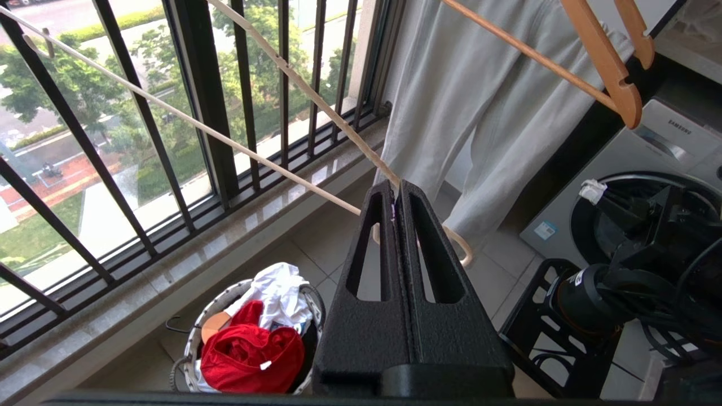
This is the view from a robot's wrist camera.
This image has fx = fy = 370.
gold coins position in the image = not in view
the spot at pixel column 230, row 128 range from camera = 1101 millimeters
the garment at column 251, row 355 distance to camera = 926 millimeters
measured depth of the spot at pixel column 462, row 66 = 763 millimeters
